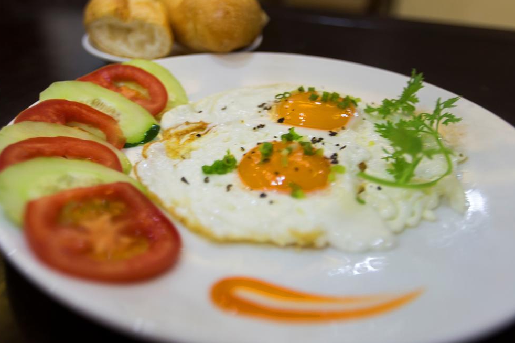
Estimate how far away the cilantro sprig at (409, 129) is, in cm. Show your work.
Endpoints: (414, 70), (414, 188)
Physical size ≈ 5.9 cm
Size in the image = 188 - 70 = 118 px
Focal length ≈ 570 px
Depth = focal length · physical size / size in the image = 570 · 5.9 / 118 = 28.5 cm
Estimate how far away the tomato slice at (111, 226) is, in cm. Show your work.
Endpoints: (30, 248), (175, 227)
Physical size ≈ 5.8 cm
Size in the image = √((175 - 30)² + (248 - 227)²) = 147 px
Depth = focal length · physical size / size in the image = 570 · 5.8 / 147 = 22.5 cm
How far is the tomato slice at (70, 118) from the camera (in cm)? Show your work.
Endpoints: (18, 114), (125, 142)
Physical size ≈ 5.7 cm
Size in the image = √((125 - 18)² + (142 - 114)²) = 111 px
Depth = focal length · physical size / size in the image = 570 · 5.7 / 111 = 29.3 cm
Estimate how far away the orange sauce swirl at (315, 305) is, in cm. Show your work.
Endpoints: (211, 286), (411, 301)
Physical size ≈ 7.6 cm
Size in the image = √((411 - 211)² + (301 - 286)²) = 201 px
Depth = focal length · physical size / size in the image = 570 · 7.6 / 201 = 21.6 cm
